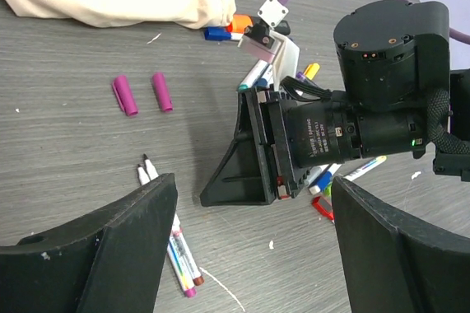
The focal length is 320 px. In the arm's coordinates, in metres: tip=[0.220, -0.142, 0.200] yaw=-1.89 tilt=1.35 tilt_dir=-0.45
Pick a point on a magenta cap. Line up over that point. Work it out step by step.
Magenta cap: at (121, 86)
Going straight down, the gripper lands at: (154, 237)
Offset right in the image ≈ -0.056 m
Offset up in the image ≈ 0.141 m
Image right, in the arm's axes = (cos(yaw), sin(yaw)) = (cos(-1.89), sin(-1.89)) = (-0.314, -0.949)
Image up, in the arm's axes = (-sin(yaw), cos(yaw)) = (0.949, -0.314)
Move = offset right × image right + offset up × image up = -0.056 × (-0.314, -0.949) + 0.141 × (0.949, -0.314) = (0.151, 0.009) m
Target = tip + move = (0.220, -0.142) + (0.151, 0.009) = (0.371, -0.133) m
Distance to move = √(0.151² + 0.009²) = 0.151 m
Lined up before moving (within 0.02 m)? 0.151 ≥ 0.02, so no
